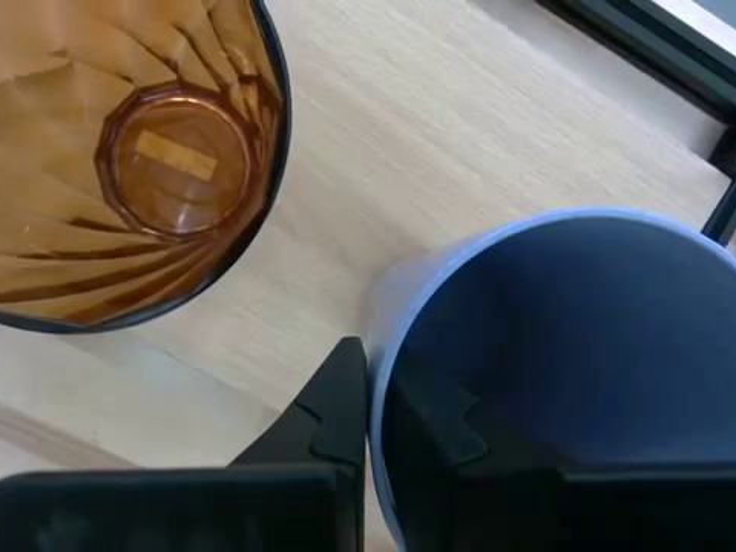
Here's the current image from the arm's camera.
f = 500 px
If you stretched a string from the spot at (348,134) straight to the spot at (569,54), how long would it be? 135 millimetres
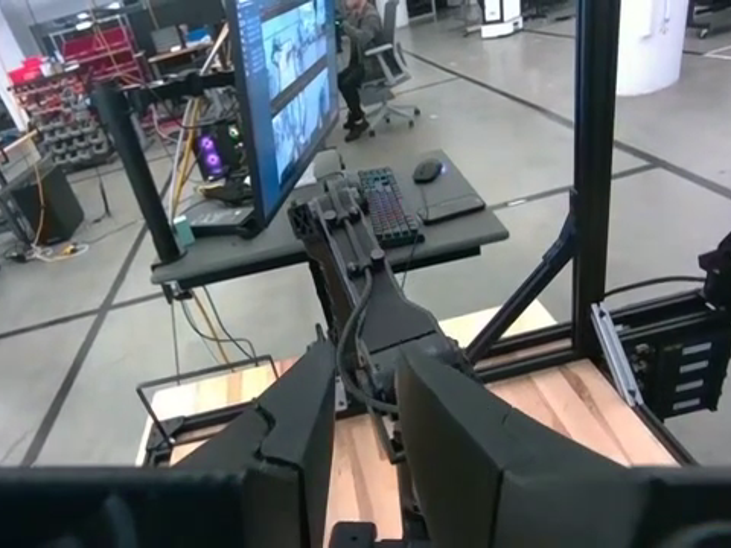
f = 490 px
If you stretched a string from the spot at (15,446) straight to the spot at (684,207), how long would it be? 3662 millimetres
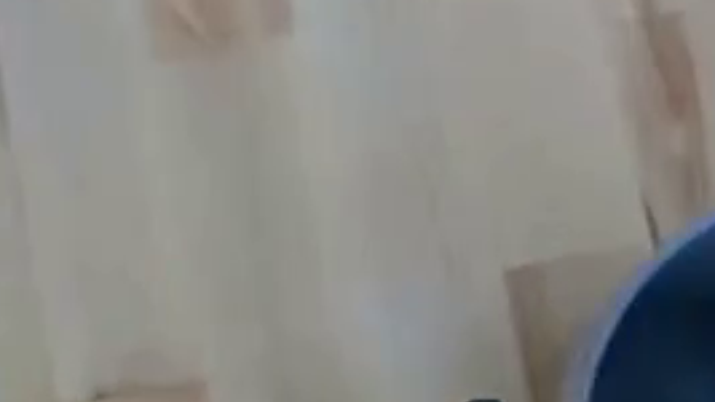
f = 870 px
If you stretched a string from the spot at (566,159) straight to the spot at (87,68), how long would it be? 142 millimetres
